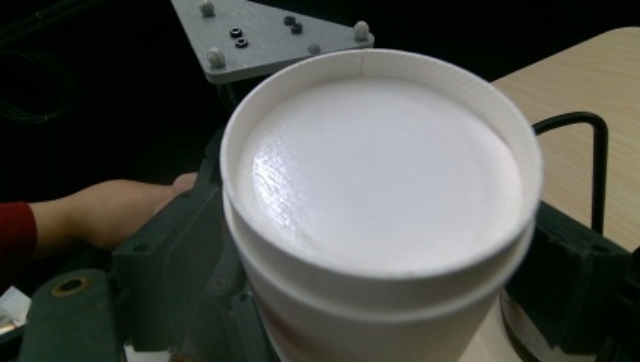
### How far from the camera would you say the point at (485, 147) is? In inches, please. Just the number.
2.5

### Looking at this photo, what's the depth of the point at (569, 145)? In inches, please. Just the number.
13.3

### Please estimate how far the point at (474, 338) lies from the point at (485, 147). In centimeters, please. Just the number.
21.5

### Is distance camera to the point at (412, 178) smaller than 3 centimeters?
No.

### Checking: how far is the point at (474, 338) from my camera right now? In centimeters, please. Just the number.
22.8

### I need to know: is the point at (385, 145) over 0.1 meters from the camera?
No.

